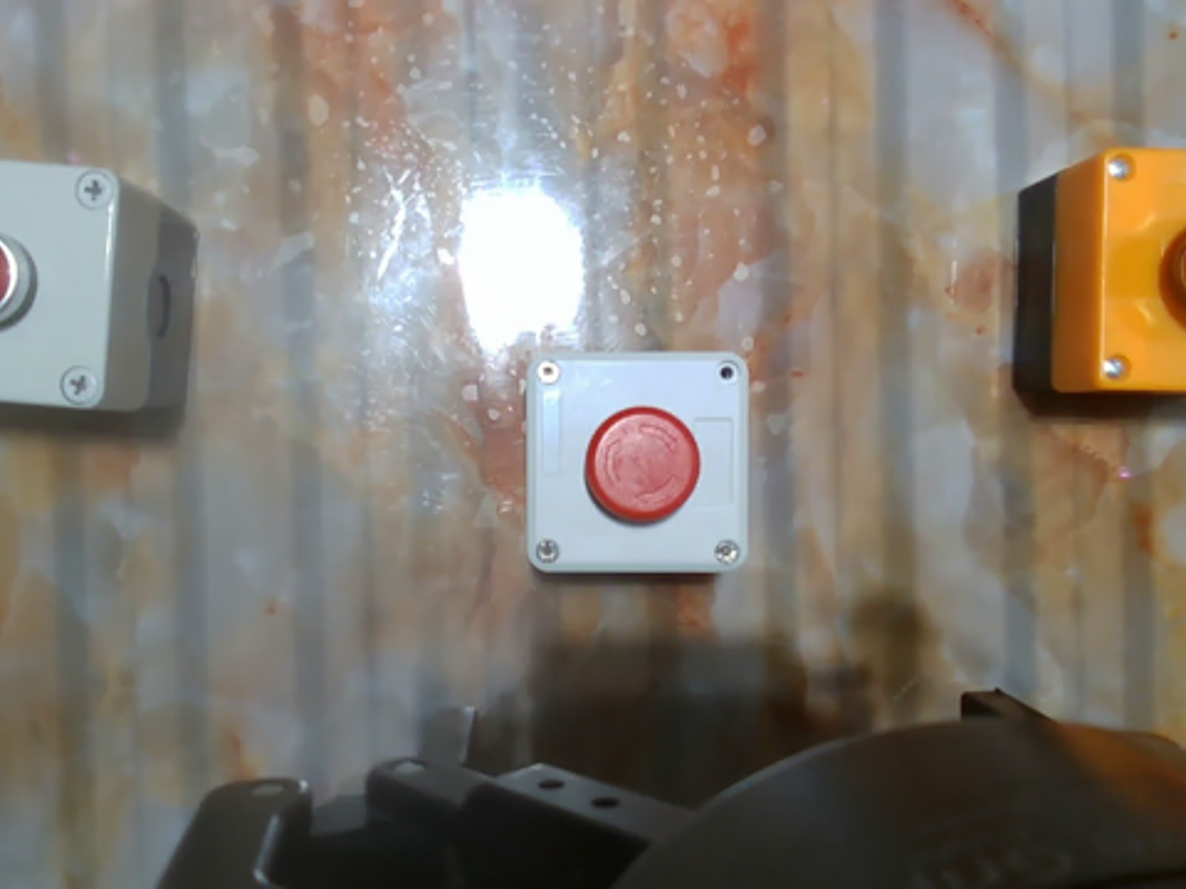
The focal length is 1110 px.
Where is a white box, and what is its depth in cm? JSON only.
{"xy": [690, 383], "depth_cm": 35.9}
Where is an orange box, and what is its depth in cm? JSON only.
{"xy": [1174, 270], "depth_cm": 35.5}
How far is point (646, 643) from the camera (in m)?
0.430
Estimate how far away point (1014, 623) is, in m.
0.430
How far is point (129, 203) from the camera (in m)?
0.355
